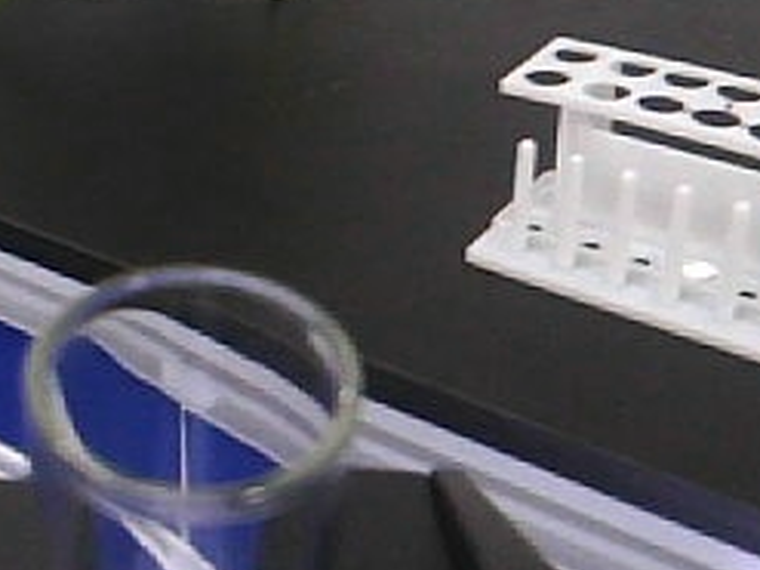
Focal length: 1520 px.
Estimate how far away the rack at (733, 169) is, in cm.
76.6
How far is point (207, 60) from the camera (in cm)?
105.0
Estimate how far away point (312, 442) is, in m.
0.098
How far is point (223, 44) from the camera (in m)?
1.069
